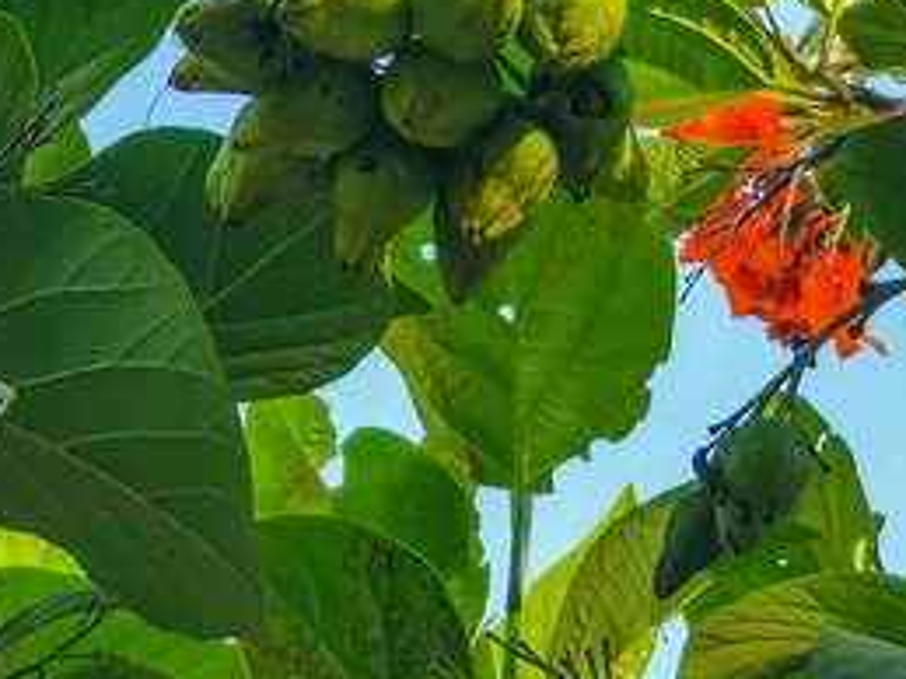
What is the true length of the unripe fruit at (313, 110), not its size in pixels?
3 centimetres.
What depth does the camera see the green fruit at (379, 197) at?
83 centimetres.
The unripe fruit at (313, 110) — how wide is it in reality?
2 centimetres.
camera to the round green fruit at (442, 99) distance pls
81 centimetres.
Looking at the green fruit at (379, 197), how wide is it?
2 centimetres.
